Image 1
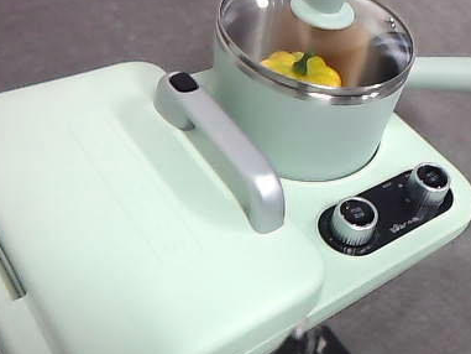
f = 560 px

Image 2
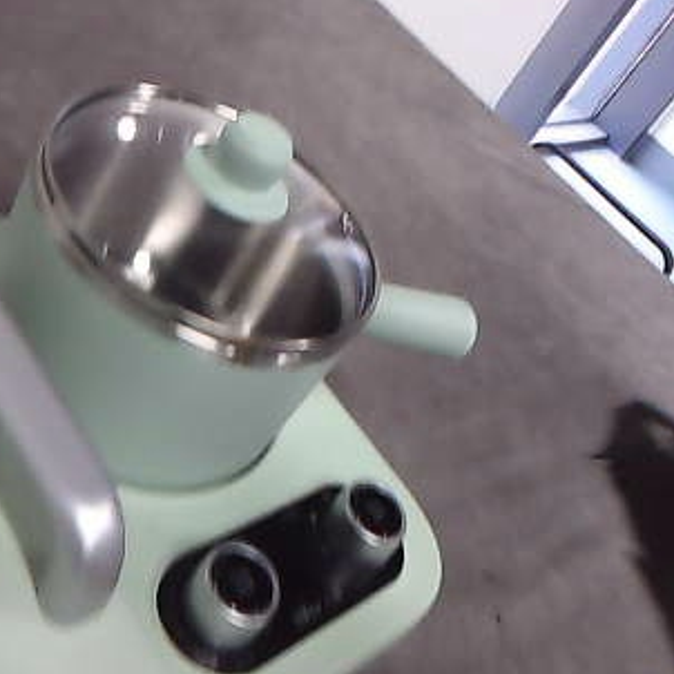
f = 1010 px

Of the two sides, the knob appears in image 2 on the left.
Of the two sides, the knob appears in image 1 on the right.
